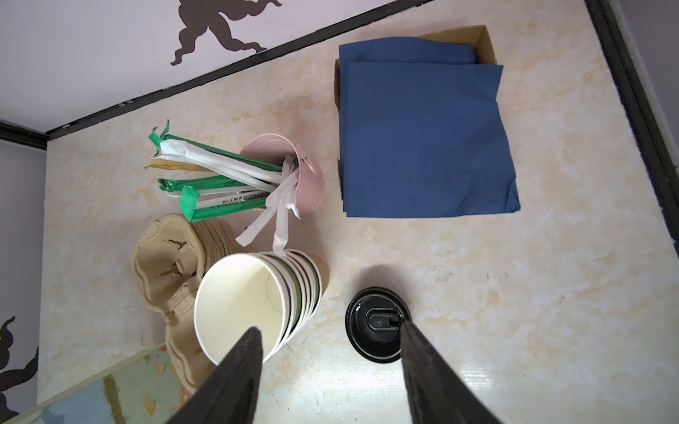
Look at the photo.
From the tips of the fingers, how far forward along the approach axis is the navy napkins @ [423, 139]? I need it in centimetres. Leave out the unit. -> 25.5
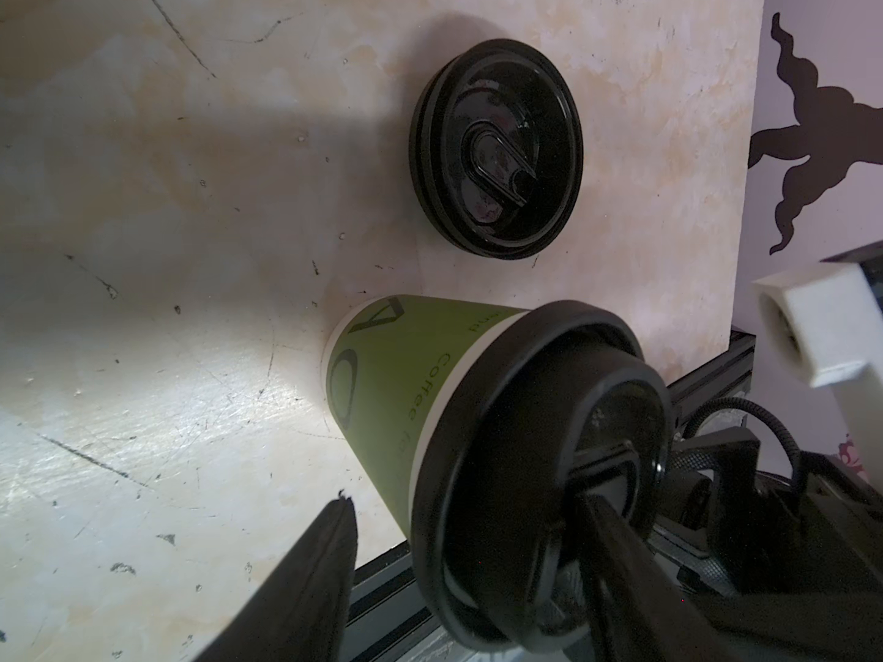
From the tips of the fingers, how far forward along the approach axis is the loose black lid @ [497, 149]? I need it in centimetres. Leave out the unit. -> 15.0
